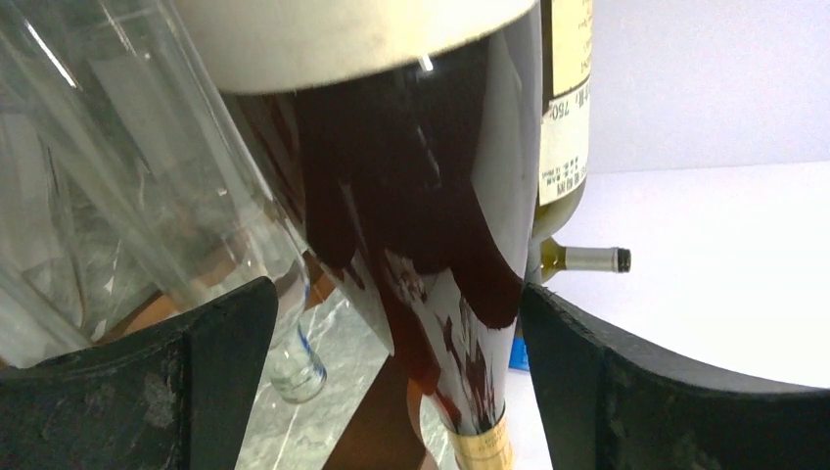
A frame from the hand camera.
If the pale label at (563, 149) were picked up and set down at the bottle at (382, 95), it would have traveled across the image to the left.
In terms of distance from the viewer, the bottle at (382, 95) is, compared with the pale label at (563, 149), closer.
